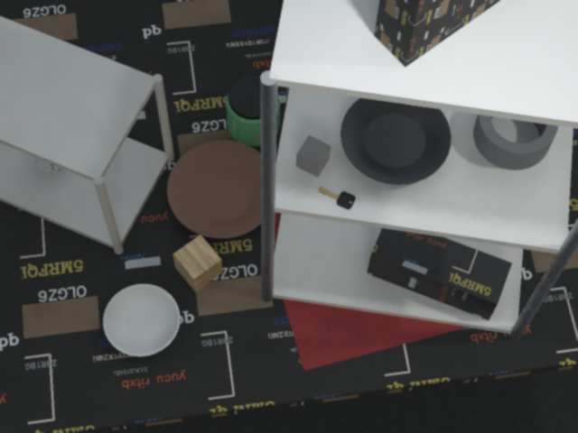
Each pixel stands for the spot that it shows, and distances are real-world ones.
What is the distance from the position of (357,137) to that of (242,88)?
36.8cm

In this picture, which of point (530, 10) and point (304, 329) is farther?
point (304, 329)

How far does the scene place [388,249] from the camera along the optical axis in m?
1.741

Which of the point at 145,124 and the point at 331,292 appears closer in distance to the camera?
the point at 331,292

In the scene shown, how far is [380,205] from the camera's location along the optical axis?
1.501 metres

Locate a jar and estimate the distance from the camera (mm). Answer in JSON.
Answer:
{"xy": [247, 110], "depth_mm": 1827}

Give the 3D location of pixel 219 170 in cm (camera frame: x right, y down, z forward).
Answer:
(-11.8, -7.8, 188.7)

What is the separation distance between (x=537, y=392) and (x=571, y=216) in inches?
36.85

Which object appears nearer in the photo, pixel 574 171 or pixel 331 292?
pixel 331 292

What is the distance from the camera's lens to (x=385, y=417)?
266.1 cm

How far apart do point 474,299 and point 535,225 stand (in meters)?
0.261

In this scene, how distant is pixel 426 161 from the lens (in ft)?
4.981

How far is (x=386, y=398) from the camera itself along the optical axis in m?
2.681

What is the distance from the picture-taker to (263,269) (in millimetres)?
1677

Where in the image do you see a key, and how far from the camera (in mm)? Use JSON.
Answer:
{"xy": [340, 198], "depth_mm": 1500}

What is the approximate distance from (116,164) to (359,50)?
2.486ft

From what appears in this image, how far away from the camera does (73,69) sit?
167.7cm

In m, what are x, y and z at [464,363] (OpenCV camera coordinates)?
(0.275, 0.231, 1.757)

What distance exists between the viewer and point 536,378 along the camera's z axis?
2.710 meters
